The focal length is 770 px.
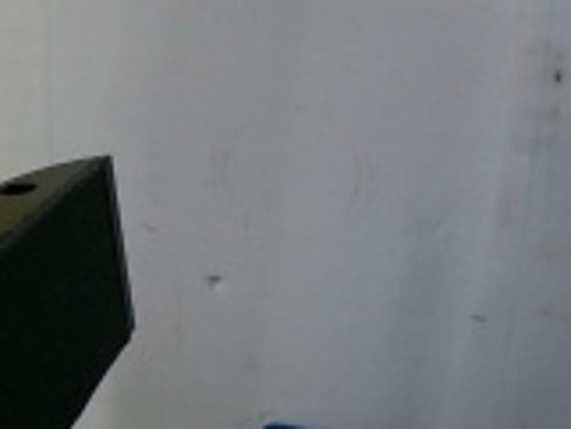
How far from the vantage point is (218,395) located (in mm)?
321

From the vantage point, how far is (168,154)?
296 millimetres

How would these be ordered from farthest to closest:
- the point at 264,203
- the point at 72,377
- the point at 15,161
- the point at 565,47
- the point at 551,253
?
the point at 15,161 → the point at 264,203 → the point at 551,253 → the point at 565,47 → the point at 72,377

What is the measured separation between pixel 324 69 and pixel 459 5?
0.172ft

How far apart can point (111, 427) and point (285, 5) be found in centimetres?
18.8

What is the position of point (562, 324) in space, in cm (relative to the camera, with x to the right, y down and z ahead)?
(10.2, 4.1, 27.3)

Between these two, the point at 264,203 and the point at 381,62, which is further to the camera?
the point at 264,203

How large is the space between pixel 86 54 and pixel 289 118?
0.257ft

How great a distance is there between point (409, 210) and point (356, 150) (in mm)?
29

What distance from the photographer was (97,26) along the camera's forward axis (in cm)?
28.9

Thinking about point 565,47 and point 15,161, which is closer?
point 565,47

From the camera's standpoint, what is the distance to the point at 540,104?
25.3 centimetres

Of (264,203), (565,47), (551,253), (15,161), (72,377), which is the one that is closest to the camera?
(72,377)

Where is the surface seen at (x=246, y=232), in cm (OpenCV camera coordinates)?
(-1.3, 0.6, 29.7)

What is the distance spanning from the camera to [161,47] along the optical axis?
285 millimetres

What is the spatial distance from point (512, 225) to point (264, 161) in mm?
93

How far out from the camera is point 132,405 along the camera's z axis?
1.089 ft

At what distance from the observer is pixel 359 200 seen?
0.922ft

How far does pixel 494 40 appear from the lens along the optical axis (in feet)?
0.825

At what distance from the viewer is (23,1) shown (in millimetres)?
294

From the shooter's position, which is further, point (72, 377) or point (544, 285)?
point (544, 285)

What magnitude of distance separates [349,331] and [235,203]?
65 millimetres

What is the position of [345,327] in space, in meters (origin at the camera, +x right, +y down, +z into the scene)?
(0.024, 0.043, 0.297)
